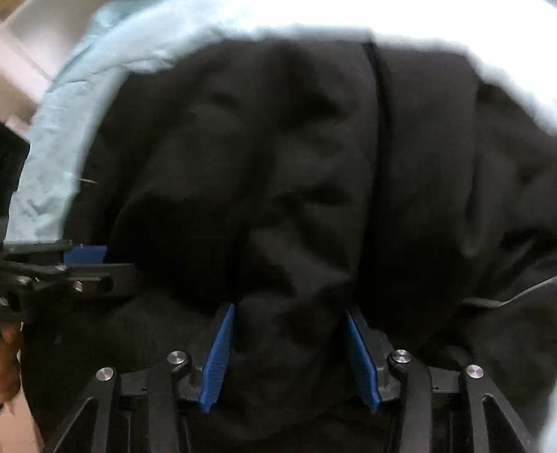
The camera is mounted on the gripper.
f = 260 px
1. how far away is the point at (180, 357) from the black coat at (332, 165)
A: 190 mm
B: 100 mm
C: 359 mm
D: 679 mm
B
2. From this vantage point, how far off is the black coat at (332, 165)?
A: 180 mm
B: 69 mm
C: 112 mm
C
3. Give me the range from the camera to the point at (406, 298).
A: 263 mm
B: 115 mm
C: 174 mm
B
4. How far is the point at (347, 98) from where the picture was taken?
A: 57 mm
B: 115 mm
B
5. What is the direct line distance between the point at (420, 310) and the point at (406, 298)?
11 mm
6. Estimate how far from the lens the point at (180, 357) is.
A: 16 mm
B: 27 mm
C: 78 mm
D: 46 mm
C
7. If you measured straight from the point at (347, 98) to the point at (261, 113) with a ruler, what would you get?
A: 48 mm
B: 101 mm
A
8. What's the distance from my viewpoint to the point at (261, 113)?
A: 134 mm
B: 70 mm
A
